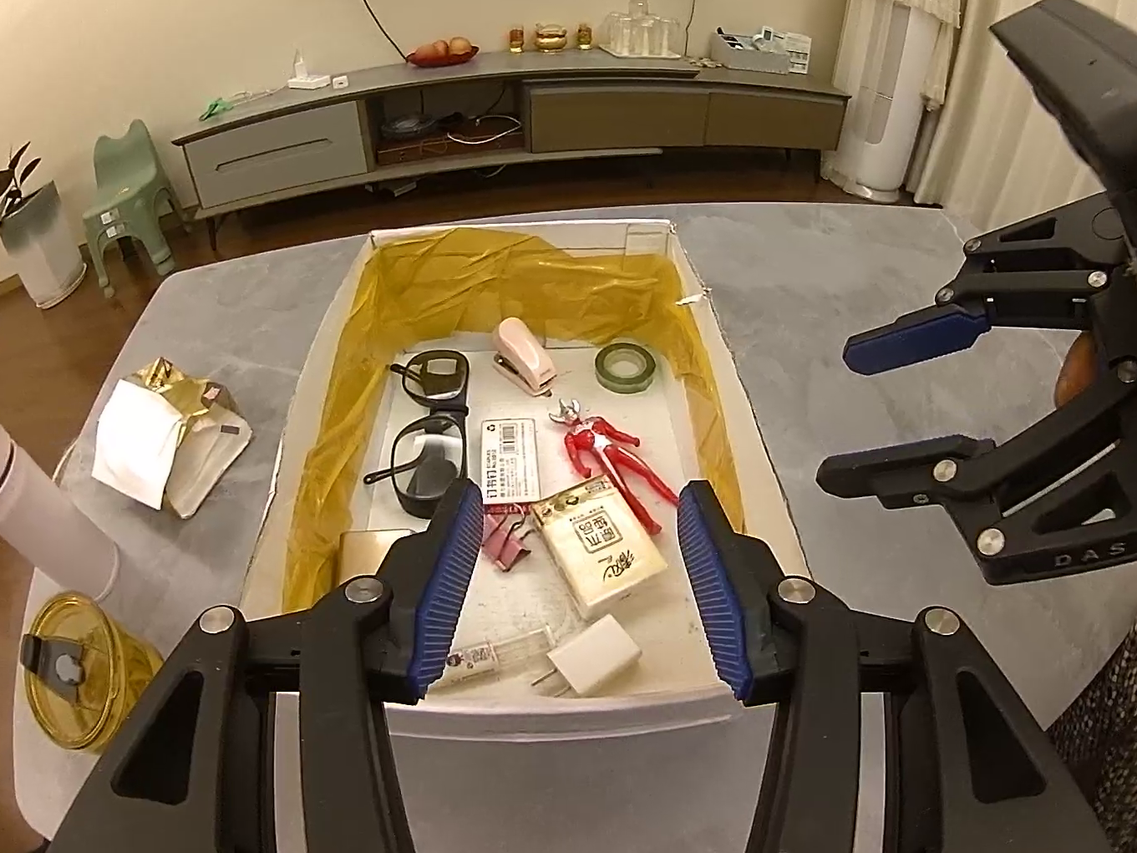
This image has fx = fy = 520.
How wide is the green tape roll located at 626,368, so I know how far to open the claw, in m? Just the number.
0.050
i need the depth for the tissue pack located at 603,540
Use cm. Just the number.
28.0
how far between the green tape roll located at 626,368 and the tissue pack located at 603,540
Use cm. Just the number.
16.9
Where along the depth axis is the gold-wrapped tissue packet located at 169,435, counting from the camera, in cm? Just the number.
27.6
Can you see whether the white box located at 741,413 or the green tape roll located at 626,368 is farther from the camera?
green tape roll
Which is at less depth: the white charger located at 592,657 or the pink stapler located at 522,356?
white charger
